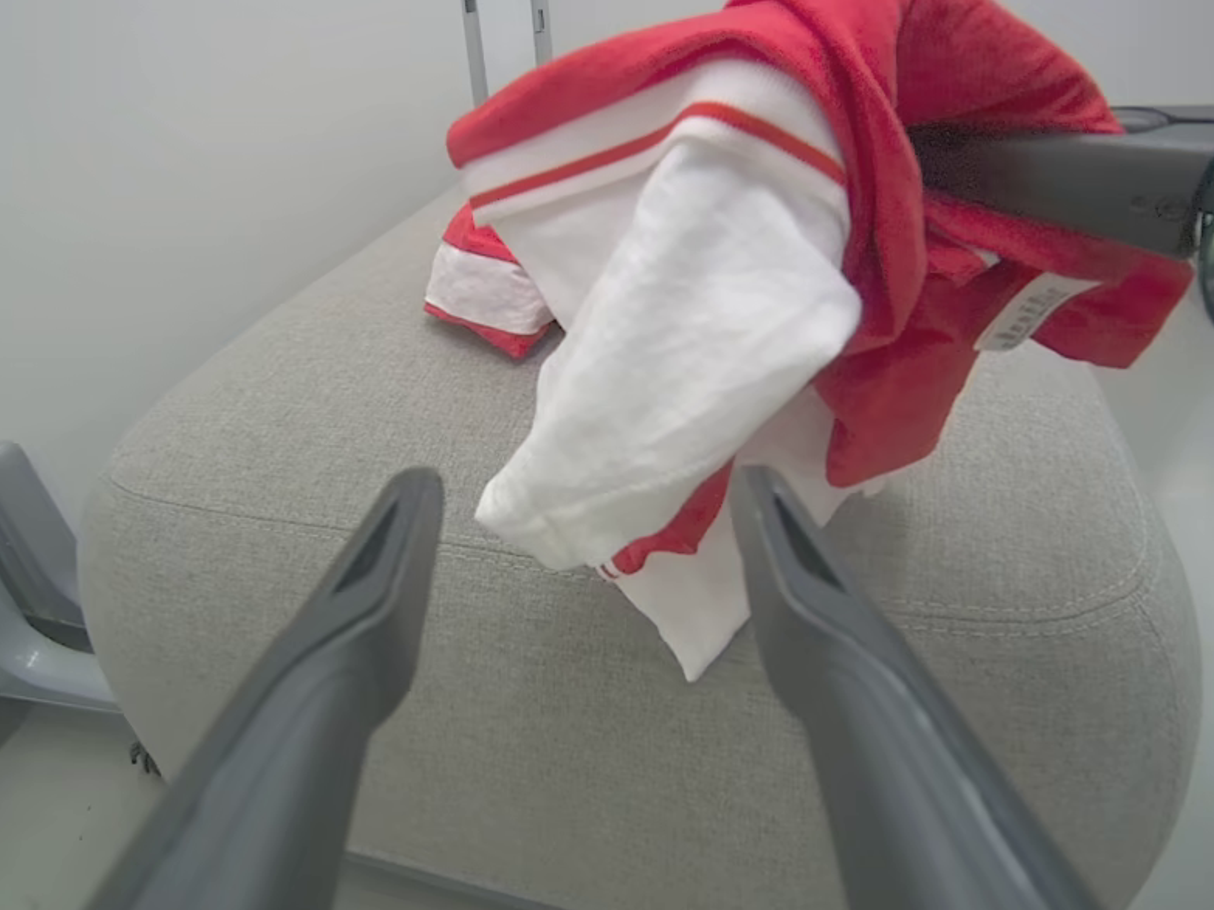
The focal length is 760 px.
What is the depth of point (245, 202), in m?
0.868
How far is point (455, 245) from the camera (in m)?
0.404
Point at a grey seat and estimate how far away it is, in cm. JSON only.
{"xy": [589, 786], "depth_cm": 32.7}
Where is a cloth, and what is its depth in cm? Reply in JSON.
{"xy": [783, 295], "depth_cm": 15.6}
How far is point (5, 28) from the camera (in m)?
0.573
